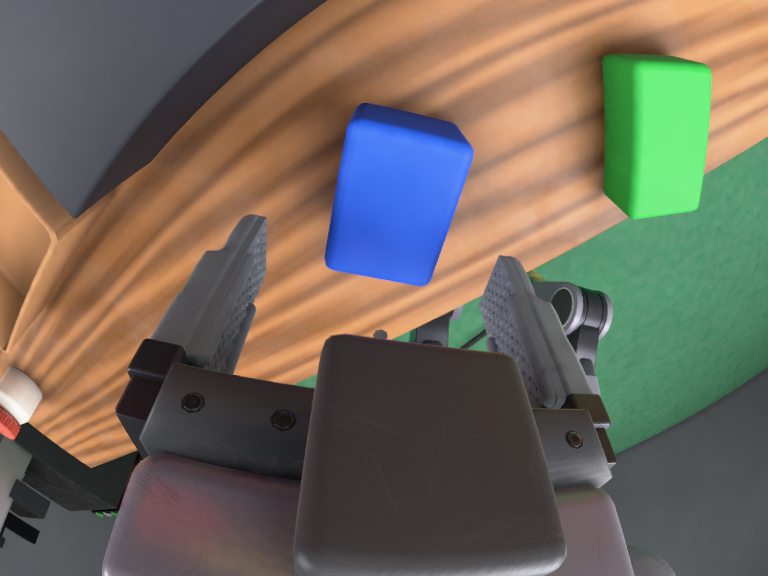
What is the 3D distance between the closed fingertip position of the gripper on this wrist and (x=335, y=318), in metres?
0.098

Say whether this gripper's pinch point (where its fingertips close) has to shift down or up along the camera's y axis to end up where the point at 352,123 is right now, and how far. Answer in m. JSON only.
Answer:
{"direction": "up", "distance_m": 0.050}

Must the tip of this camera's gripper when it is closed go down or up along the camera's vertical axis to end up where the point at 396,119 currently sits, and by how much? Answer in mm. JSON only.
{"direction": "up", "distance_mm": 57}

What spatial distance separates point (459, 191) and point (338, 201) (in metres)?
0.048

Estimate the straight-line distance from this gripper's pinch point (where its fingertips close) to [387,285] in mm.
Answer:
72

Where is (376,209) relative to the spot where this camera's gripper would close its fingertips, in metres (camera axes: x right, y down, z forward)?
(-0.002, -0.021, -0.007)

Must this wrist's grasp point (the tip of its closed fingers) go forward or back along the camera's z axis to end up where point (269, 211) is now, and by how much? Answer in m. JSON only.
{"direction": "forward", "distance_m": 0.042}

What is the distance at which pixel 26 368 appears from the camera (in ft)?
1.012

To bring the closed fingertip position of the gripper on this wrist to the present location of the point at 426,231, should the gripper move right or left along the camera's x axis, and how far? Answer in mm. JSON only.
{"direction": "right", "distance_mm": 19}

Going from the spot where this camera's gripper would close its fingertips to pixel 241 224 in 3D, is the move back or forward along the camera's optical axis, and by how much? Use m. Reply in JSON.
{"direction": "back", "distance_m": 0.023}

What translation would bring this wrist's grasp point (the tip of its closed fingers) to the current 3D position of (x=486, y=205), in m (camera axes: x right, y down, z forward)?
(0.056, -0.034, 0.039)

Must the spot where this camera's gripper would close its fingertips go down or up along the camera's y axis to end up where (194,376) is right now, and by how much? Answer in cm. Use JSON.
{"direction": "down", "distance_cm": 2.8}

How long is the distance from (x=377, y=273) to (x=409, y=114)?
2.87 inches

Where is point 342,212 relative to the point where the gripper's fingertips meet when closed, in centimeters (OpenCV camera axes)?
(-1.5, -2.0, -0.6)

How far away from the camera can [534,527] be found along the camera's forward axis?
36 mm

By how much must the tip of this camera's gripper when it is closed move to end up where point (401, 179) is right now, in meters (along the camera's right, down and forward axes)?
(0.008, -0.031, -0.015)

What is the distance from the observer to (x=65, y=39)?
0.080m

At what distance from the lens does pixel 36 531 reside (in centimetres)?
87.2

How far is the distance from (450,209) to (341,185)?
1.75 inches

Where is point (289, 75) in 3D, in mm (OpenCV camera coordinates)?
(-44, -99, 157)
